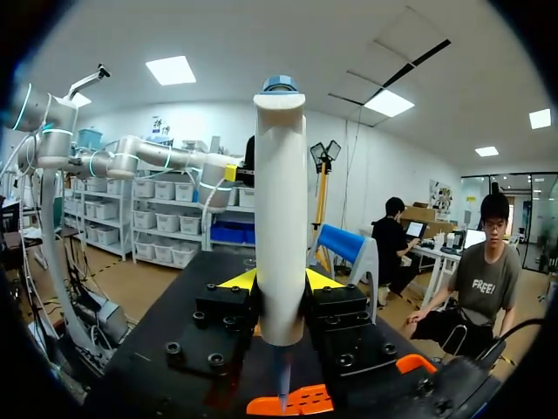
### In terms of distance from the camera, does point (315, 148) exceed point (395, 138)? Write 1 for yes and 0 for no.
0

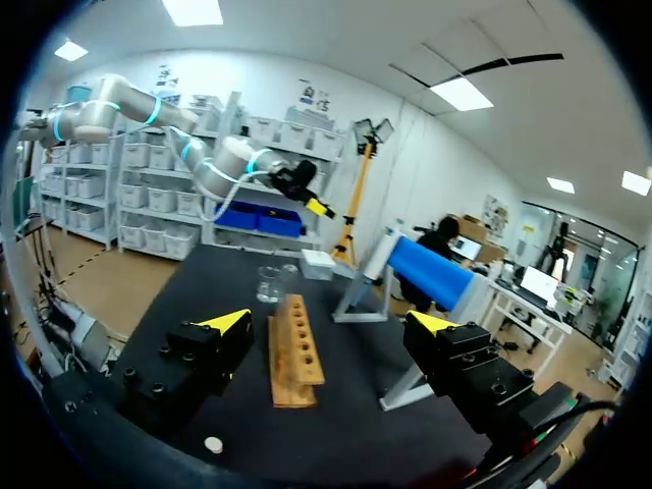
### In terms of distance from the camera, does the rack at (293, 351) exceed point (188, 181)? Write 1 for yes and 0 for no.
0

